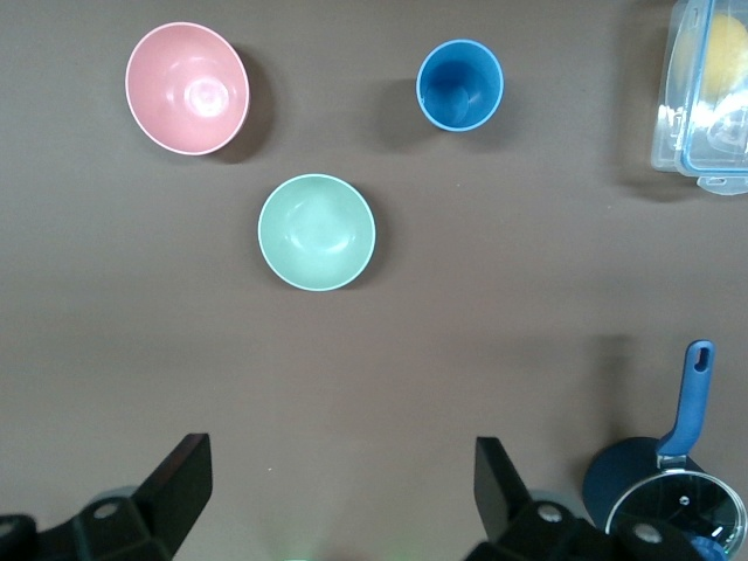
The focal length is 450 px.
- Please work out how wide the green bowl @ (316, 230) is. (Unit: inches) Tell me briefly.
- The estimated width of the green bowl @ (316, 230) is 5.3 in.
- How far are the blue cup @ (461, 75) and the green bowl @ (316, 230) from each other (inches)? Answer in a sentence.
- The vector from the blue cup @ (461, 75) to the green bowl @ (316, 230) has a length of 9.7 in.
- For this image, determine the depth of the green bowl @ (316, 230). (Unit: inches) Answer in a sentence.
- From the viewpoint of this photo, the green bowl @ (316, 230) is 22.4 in away.
